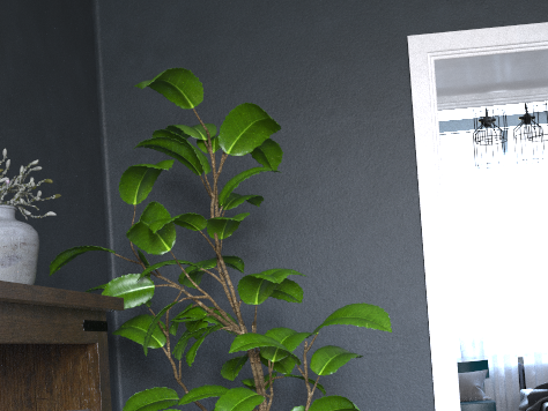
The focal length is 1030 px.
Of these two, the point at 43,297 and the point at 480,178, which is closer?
the point at 43,297

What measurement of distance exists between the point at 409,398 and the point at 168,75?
69.4 inches

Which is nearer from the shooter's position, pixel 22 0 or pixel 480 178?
pixel 22 0

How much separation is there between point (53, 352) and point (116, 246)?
4.90 ft

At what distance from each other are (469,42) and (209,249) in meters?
1.42

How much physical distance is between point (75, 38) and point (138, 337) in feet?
4.79

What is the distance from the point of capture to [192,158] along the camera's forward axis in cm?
341

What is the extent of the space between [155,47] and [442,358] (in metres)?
1.84

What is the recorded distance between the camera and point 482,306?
8673 millimetres

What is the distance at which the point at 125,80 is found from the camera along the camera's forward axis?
4.62m

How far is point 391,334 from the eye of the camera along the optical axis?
4.29 metres

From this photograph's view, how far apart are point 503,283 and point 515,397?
98cm

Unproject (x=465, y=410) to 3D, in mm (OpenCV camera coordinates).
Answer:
(1519, 1628, 7968)

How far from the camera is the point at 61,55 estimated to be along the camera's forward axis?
13.8 ft

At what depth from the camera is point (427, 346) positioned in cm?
425

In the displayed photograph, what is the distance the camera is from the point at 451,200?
8806 millimetres

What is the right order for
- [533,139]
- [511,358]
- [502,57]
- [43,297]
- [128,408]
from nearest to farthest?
[43,297] → [128,408] → [502,57] → [533,139] → [511,358]

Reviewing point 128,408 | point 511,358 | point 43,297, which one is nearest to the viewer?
point 43,297

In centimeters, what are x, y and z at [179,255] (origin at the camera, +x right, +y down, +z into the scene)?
(-41, 22, 448)

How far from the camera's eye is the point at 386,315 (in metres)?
3.03

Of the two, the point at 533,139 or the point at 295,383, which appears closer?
the point at 295,383

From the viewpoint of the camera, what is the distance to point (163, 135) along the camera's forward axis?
3417 mm

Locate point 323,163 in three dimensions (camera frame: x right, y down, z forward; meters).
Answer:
(0.21, -0.18, 4.43)
